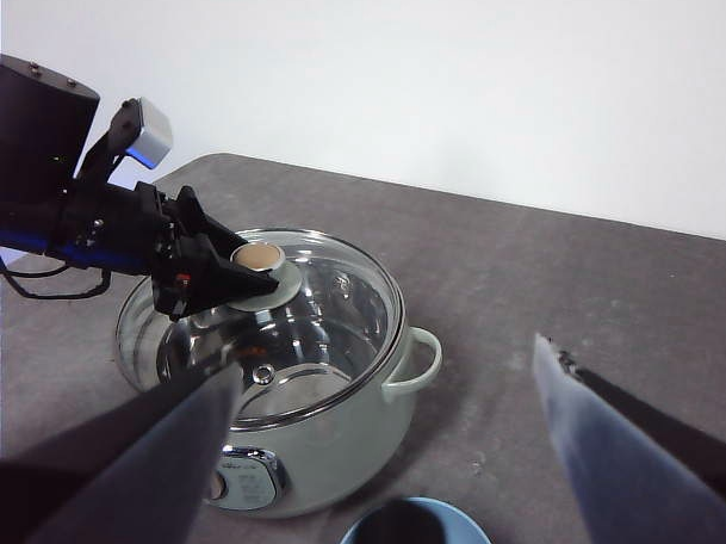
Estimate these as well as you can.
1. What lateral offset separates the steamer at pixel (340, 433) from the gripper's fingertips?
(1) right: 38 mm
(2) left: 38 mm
2
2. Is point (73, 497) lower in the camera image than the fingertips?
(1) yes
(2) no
1
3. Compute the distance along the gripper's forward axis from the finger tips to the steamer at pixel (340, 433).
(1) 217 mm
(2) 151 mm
1
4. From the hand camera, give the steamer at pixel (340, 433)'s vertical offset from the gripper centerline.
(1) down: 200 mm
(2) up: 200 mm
1
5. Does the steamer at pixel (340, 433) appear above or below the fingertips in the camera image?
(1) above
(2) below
2
